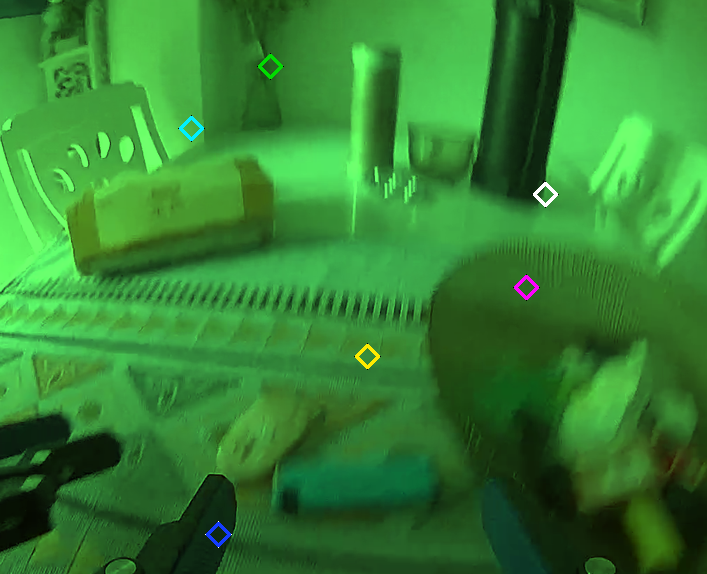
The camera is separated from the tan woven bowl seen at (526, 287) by 264 millimetres.
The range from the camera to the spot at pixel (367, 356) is 283 millimetres.
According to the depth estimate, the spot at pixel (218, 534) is 89 millimetres from the camera.
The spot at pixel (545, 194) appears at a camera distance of 647 millimetres.
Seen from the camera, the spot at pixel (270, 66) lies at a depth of 876 millimetres.
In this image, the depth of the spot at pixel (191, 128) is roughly 846 millimetres.
